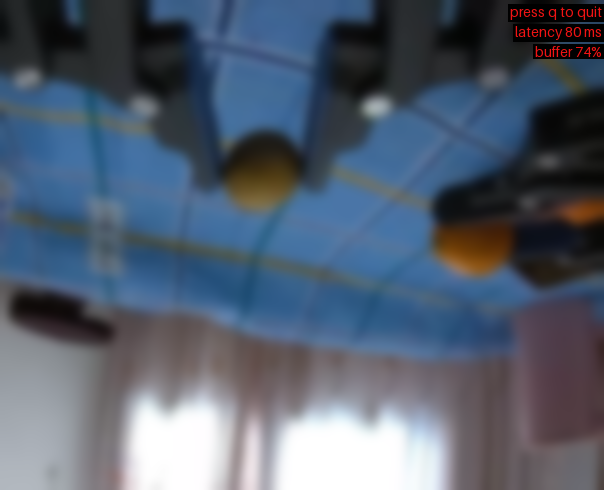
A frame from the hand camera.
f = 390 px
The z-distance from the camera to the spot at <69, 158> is 26.2 cm.
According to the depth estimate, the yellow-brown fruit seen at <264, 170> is 11.5 cm from the camera.
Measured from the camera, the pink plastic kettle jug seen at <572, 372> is 43.2 cm away.
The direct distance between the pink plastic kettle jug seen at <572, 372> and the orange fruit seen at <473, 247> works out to 44.6 cm.
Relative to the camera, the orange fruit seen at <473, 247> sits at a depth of 15.9 cm.
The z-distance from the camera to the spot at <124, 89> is 7.1 cm.
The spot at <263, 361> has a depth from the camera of 149.3 cm.
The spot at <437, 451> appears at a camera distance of 103.0 cm.
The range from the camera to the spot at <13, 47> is 5.2 cm.
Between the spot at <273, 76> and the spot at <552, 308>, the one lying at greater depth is the spot at <552, 308>.
